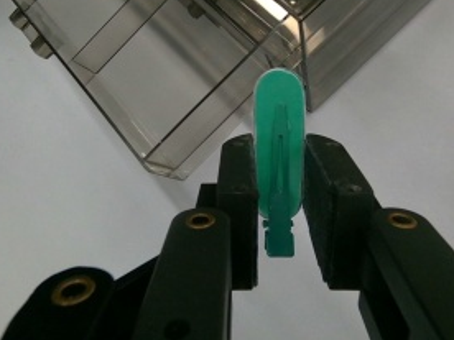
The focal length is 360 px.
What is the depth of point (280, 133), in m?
0.092
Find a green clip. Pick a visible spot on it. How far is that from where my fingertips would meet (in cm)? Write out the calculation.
Where the fingertips would meet: pixel (279, 166), depth ≈ 11.2 cm
Green clip: pixel (278, 92), depth ≈ 9.4 cm
Forward = object depth − fingertip depth = 9.4 − 11.2 = -1.8 cm
Right of the fingertips ≈ -0.2 cm
Down from the fingertips ≈ -2.1 cm
Distance = √(forward² + right² + down²) = √((-1.8)² + (-0.2)² + (-2.1)²) = 2.8 cm
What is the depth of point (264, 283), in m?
0.207
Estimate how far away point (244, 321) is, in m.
0.204
